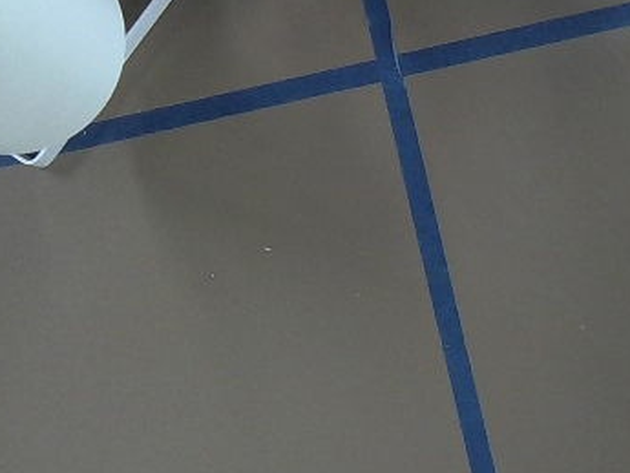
Checking: how far is the point at (598, 451) from my camera right now? A rough figure will do.
Answer: 35 cm
How far does the point at (94, 240) sit from the point at (110, 125)? A rough figure will do.
Answer: 5 cm
Which one is deeper in the image, the point at (39, 103) or the point at (110, 125)?
Answer: the point at (110, 125)
Find the distance between the point at (309, 300) and the camera. A rough figure will do.
Answer: 36 cm
